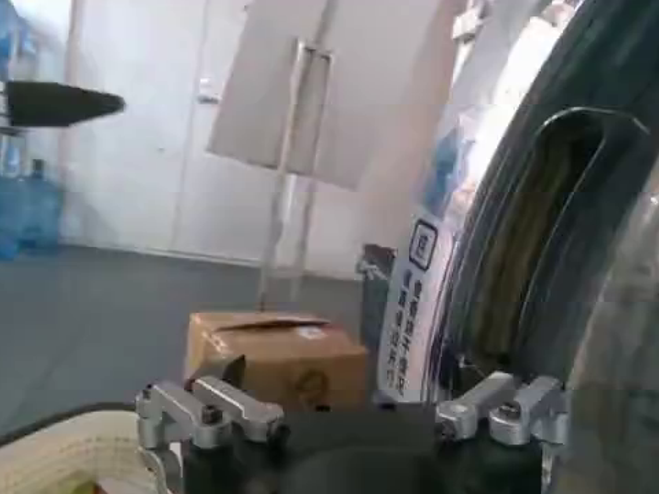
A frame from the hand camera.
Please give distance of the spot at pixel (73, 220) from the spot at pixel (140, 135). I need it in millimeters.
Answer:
~731 mm
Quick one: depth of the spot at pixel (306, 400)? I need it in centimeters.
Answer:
~105.6 cm
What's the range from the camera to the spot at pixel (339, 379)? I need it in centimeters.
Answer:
~110.5 cm
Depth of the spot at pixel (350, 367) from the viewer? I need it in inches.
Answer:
~44.0 in
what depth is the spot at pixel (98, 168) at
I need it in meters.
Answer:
~3.054 m
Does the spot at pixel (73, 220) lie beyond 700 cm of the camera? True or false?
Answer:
false
